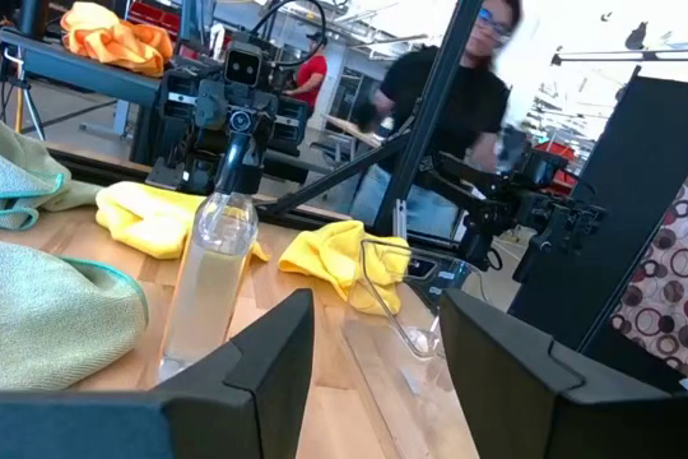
what's the in-plane offset to the pale sage microfiber towel @ (38, 314) from the tool tip's line
(Unit: cm) Answer in a sentence.
=> The alignment correction needed for the pale sage microfiber towel @ (38, 314) in the tool frame is 24.2 centimeters to the left and 10.9 centimeters down.
what depth is the pale sage microfiber towel @ (38, 314) at
(Unit: cm) Answer in a sentence.
=> Along the camera's viewing axis, the pale sage microfiber towel @ (38, 314) is 31.3 centimeters out.
